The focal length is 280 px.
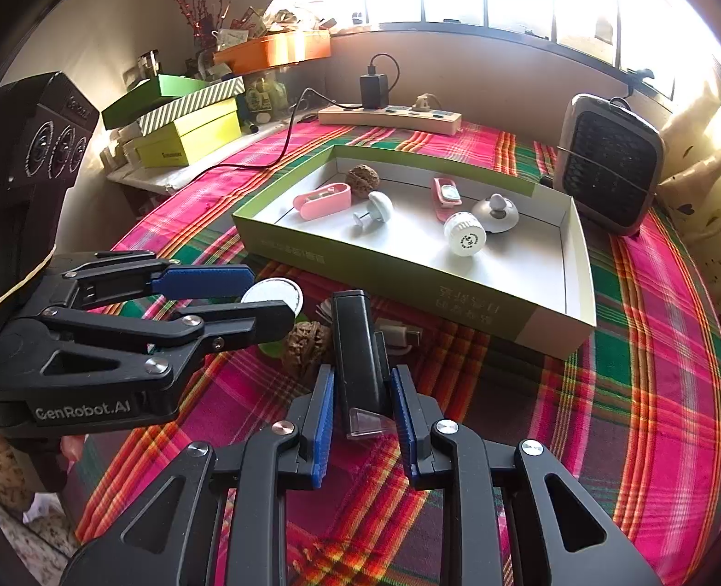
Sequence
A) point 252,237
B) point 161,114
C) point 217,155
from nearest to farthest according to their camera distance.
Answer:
1. point 252,237
2. point 161,114
3. point 217,155

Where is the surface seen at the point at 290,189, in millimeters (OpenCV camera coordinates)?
(-61, -92, 233)

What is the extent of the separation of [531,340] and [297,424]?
0.411 feet

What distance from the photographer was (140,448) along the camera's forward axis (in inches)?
4.34

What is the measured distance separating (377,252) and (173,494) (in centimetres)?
13.4

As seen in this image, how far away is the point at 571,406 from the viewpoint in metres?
0.113

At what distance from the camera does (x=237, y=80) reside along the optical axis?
0.394 meters

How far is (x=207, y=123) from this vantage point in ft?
1.328

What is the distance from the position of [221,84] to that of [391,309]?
527 mm

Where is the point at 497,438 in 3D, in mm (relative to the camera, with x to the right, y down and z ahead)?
(65, 69, 111)

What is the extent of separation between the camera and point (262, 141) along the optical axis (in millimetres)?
426

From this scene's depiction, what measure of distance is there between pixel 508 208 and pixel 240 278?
0.195 m

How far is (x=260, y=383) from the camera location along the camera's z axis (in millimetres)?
140

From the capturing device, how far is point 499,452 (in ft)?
0.216

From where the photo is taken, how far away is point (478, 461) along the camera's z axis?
6.0 cm

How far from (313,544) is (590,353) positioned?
0.185m

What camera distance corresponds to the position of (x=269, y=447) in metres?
0.067

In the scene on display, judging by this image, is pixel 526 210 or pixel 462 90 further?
pixel 462 90

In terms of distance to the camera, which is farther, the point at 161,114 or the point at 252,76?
the point at 252,76

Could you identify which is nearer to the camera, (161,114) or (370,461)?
(370,461)

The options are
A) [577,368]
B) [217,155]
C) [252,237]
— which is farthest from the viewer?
[217,155]

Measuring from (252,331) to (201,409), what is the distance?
0.072m

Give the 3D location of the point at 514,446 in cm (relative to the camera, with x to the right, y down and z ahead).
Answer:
(7.4, 7.3, 10.7)
